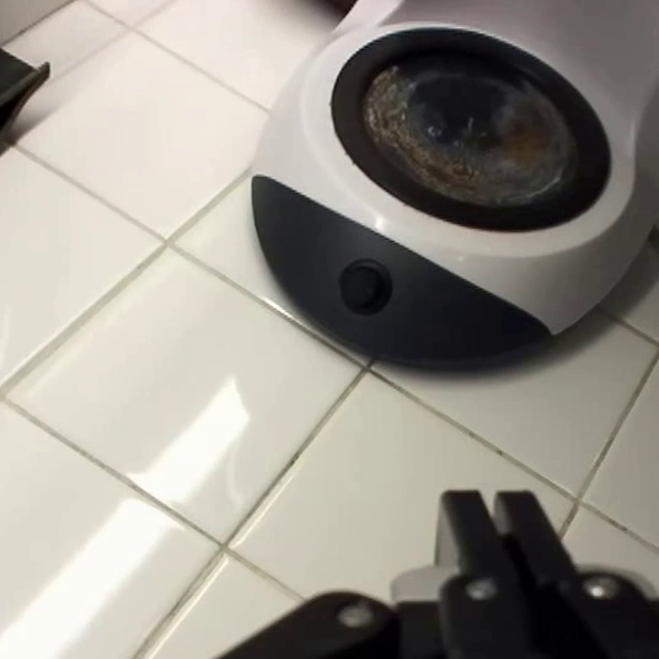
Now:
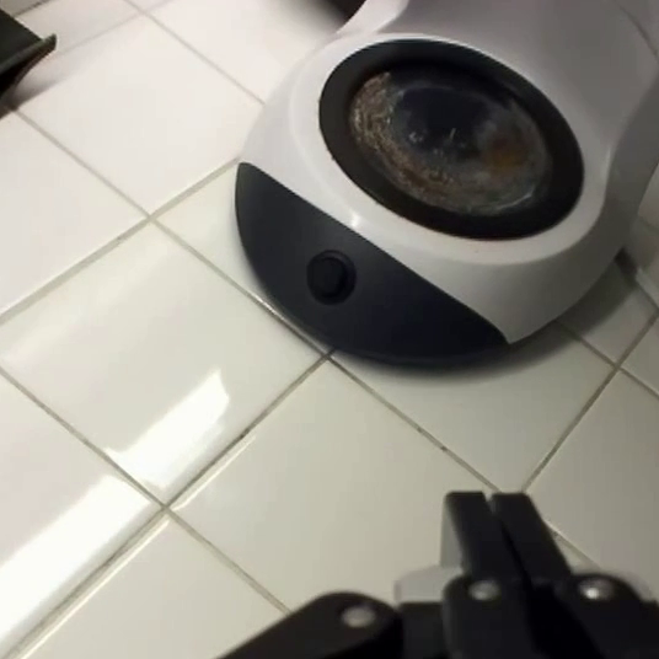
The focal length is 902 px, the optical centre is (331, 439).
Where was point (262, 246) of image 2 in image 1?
[288, 261]
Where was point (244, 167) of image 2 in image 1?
[258, 180]
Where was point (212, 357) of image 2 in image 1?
[252, 383]
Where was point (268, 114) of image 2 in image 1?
[276, 123]
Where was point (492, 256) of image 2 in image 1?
[528, 247]
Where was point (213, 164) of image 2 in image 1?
[225, 180]
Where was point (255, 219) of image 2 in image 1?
[276, 233]
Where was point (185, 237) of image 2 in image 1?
[206, 260]
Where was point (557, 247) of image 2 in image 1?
[594, 231]
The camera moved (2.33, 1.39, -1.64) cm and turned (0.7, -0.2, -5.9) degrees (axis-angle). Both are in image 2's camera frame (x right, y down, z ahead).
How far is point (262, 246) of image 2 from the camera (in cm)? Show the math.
Match in image 1: (288, 261)
Lens distortion: small
With the camera's turn undone = (288, 261) rotated by (-0.7, 0.2, 5.9) degrees = (309, 269)
Parallax in x = 309 − 262 = 47 px
Pixels from centre = 309 − 331 = -22 px
Depth = (focal length × move right − pixels from centre × move ahead) ÷ parallax = (902 × 2.33 − (-22) × (-1.64)) ÷ 47 = (2101.66 − 36.08) ÷ 47 = 2065.58 ÷ 47 = 43.9 cm
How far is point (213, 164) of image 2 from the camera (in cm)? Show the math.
Match in image 1: (225, 180)
Lens distortion: small
With the camera's turn undone = (225, 180) rotated by (-0.7, 0.2, 5.9) degrees = (255, 183)
Parallax in x = 255 − 213 = 42 px
Pixels from centre = 255 − 331 = -76 px
Depth = (focal length × move right − pixels from centre × move ahead) ÷ parallax = (902 × 2.33 − (-76) × (-1.64)) ÷ 42 = (2101.66 − 124.64) ÷ 42 = 1977.02 ÷ 42 = 47.1 cm
